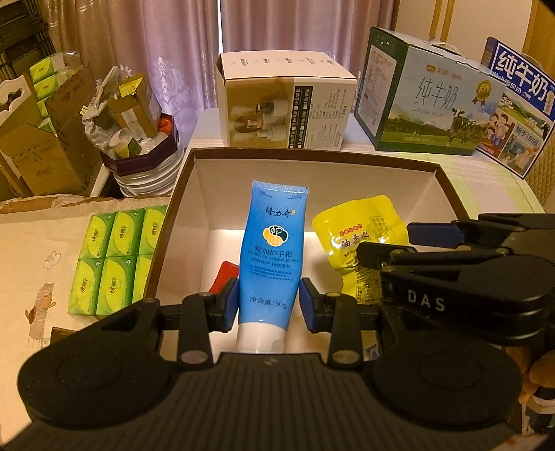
closer to camera (the point at (210, 211) vs the point at (242, 35)): the point at (210, 211)
deeper of the point at (141, 343) and the point at (380, 143): the point at (380, 143)
distance camera to the point at (453, 206): 19.7 centimeters
farther object (the point at (196, 321) | the point at (338, 61)): the point at (338, 61)
